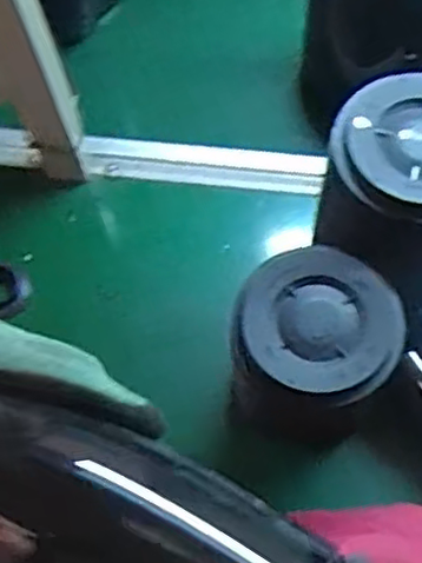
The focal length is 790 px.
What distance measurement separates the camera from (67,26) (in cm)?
68.2

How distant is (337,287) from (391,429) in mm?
173

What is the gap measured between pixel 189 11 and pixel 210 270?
215mm

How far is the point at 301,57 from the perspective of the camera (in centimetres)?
74.2

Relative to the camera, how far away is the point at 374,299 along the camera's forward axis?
1.836ft

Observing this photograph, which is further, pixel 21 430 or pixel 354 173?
pixel 354 173

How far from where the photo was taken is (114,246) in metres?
0.708

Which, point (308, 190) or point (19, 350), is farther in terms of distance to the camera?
point (308, 190)

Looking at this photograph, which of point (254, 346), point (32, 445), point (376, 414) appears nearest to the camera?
point (32, 445)

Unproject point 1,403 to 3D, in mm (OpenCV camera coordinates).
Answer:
(-94, 55, 355)

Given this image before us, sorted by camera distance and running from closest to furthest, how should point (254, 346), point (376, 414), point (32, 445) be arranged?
point (32, 445) → point (254, 346) → point (376, 414)

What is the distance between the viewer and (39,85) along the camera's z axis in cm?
64.5

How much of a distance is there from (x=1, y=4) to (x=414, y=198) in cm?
31.3

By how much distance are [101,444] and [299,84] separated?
48.1cm

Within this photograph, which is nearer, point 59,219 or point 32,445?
point 32,445

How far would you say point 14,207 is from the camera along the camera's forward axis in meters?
0.692

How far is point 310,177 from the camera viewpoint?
72.3cm

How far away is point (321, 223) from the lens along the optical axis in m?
0.674

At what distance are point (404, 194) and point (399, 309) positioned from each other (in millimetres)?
78

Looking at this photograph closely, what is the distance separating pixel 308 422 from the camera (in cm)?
67.7

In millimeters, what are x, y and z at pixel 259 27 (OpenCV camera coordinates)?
(44, -218, 731)

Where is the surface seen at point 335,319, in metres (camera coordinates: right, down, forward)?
(0.088, 0.028, 0.559)

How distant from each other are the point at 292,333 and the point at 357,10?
0.308m
